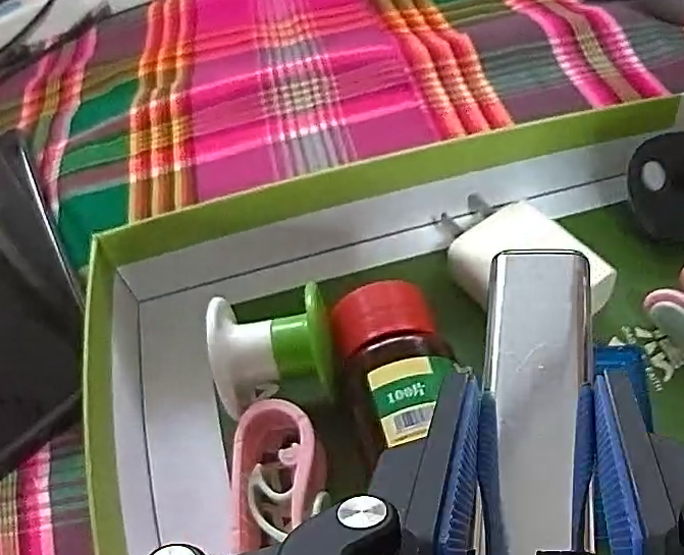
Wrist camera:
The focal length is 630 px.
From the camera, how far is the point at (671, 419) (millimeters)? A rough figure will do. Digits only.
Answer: 157
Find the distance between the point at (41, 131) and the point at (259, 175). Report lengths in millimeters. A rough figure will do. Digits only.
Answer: 135
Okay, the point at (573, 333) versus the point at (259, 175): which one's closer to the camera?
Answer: point at (573, 333)
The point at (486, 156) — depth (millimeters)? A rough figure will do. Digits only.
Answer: 193
